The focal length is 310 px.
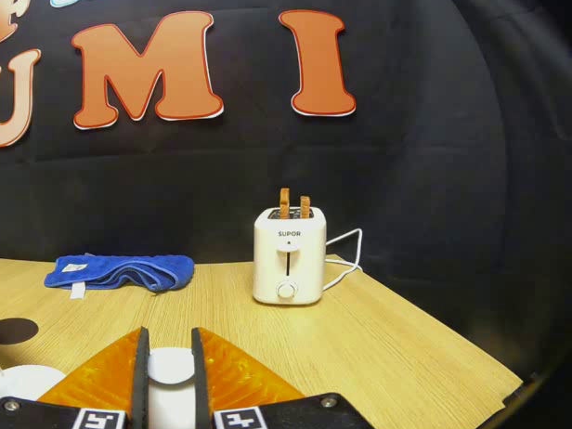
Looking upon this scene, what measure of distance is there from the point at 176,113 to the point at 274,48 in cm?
27.4

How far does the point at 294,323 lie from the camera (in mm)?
409

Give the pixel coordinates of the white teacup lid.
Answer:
(170,367)

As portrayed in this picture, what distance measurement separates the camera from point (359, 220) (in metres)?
0.659

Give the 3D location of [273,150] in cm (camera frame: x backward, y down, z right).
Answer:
(-60.9, -14.7, -2.1)

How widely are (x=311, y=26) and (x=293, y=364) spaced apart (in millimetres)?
696

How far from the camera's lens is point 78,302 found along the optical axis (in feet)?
1.384

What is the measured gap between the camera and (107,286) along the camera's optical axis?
50.4 centimetres

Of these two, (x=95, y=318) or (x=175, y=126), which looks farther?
(x=175, y=126)

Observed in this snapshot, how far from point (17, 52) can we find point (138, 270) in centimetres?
78.0

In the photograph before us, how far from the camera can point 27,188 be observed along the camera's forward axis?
530 mm

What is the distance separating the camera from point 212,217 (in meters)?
0.633

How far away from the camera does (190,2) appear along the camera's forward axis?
516 mm

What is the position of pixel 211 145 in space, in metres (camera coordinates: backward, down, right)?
(-0.592, -0.164, -0.151)

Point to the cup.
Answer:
(22, 383)

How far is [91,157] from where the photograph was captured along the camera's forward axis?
55.2 centimetres

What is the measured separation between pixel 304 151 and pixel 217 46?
1.041 ft

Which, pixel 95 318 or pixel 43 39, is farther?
pixel 43 39
